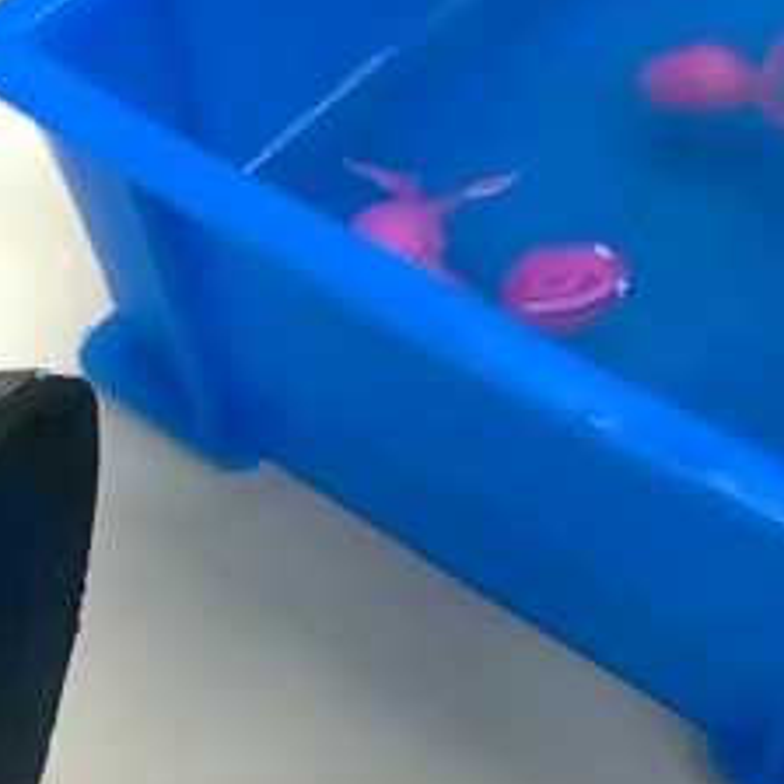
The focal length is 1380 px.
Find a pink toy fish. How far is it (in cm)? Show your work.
Pixel: (565, 285)
Endpoints: (502, 288), (628, 288)
Span in the image = 628 - 502 = 126 px
Actual span: about 2.3 cm
Depth = focal length * actual span / span in the image = 1380 * 2.3 / 126 = 25.2 cm
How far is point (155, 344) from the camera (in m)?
0.238
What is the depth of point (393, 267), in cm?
17.3
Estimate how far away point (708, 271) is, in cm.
26.2
